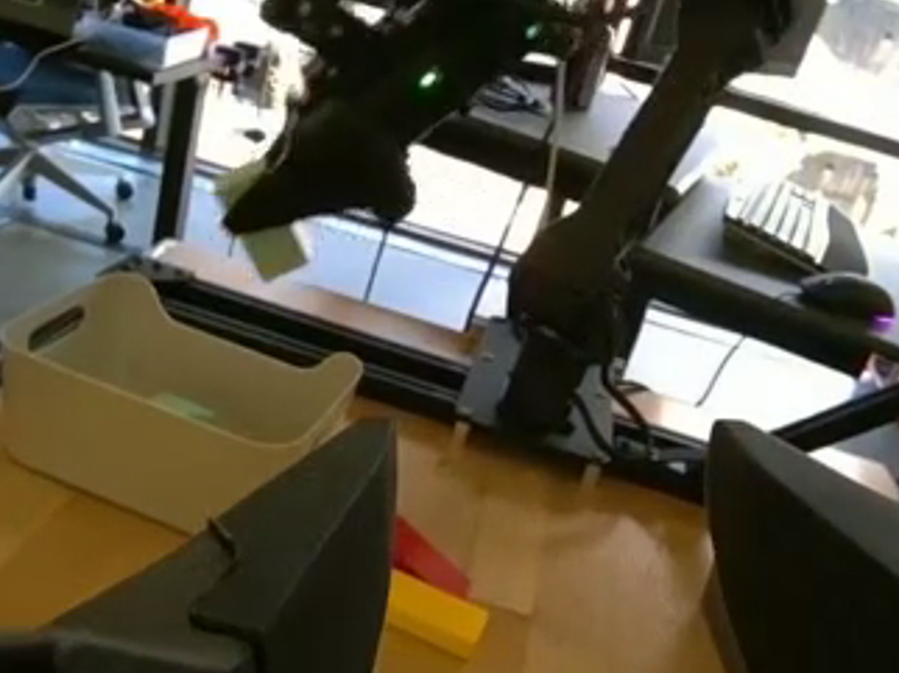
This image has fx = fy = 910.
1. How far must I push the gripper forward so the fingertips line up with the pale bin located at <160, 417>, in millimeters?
356
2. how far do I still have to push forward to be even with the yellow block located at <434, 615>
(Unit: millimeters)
327
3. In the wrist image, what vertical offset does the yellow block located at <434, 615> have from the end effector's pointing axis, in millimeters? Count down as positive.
286
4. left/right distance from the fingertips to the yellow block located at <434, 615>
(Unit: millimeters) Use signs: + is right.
-28
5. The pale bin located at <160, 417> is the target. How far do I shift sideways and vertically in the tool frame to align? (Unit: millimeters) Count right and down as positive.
[-181, 175]
